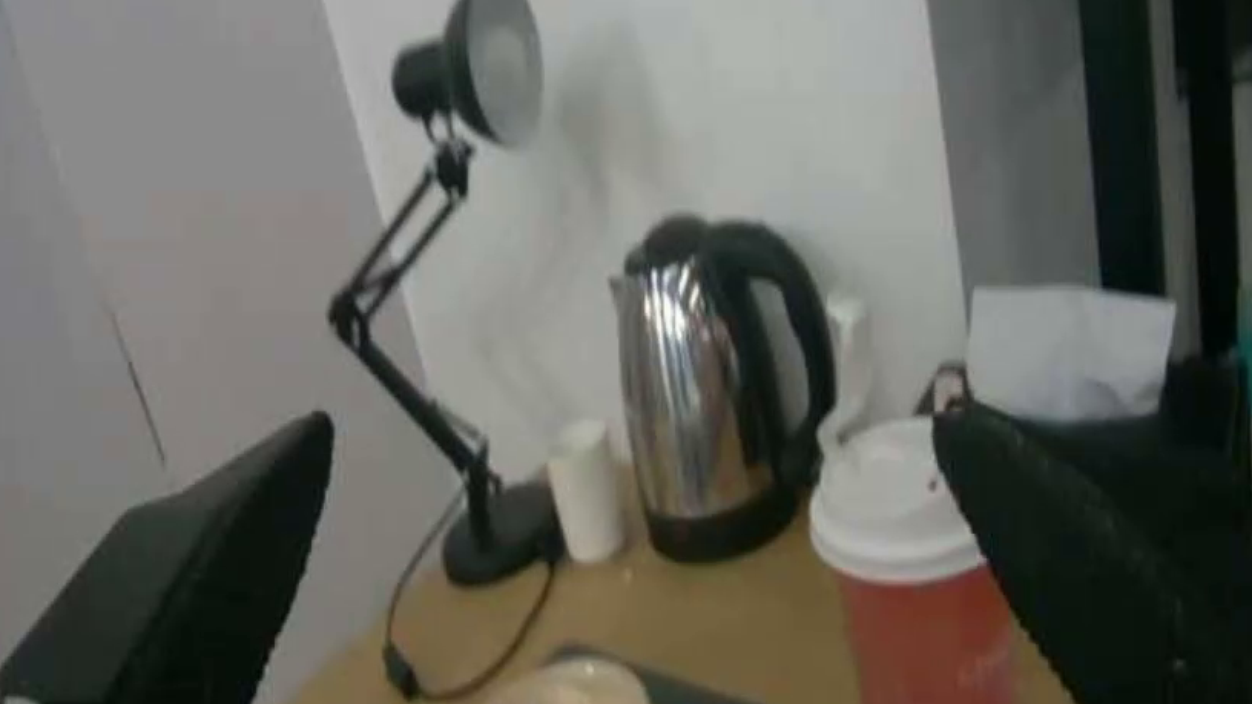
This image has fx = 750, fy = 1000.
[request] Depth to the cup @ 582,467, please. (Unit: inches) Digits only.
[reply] 29.2
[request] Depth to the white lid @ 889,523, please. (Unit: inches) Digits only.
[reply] 12.6
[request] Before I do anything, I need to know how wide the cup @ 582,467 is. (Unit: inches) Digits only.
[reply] 2.6
